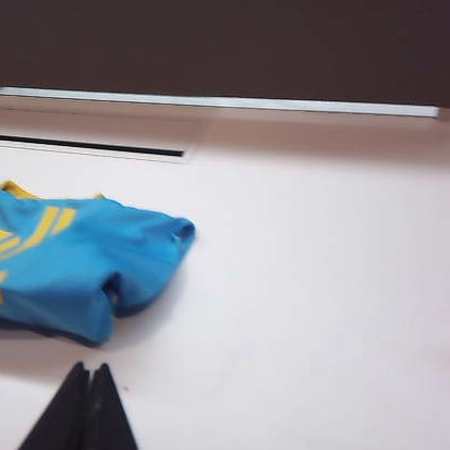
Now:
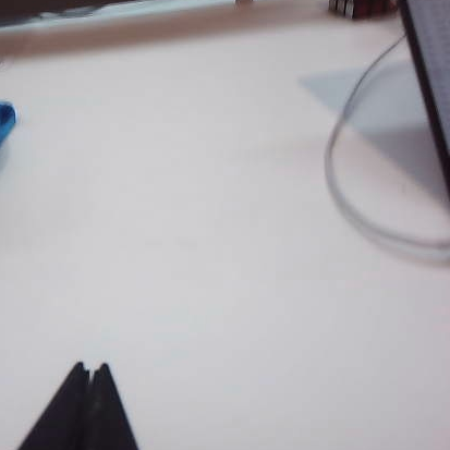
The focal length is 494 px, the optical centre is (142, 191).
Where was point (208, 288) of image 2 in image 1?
out of view
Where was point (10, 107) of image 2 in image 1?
[191, 225]
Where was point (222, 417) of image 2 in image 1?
out of view
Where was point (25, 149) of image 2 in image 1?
[200, 278]
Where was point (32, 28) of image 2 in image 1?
[214, 105]
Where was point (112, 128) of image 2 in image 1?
[282, 272]
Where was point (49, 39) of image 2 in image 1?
[230, 126]
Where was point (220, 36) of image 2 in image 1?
[407, 164]
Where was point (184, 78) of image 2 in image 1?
[361, 221]
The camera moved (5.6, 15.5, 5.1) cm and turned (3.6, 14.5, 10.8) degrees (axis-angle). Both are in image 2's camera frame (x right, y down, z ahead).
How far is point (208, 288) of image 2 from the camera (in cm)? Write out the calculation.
Same point in image 1: out of view, so can't triangulate
Depth ~ 28.6 cm
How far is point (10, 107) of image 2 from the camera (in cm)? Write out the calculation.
Same point in image 1: (191, 225)
Lens distortion: small
With the camera's turn undone = (191, 225) rotated by (-3.6, -14.5, -10.8) degrees = (74, 259)
Disparity in y = 259 - 107 = 152 px
Pixels from centre = 259 - 191 = 68 px
Depth = (focal length * move down - pixels from centre * move ahead) / disparity = (494 * 15.5 - 68 * 5.1) / 152 = (7657 - 346.8) / 152 = 7310.2 / 152 = 48.1 cm
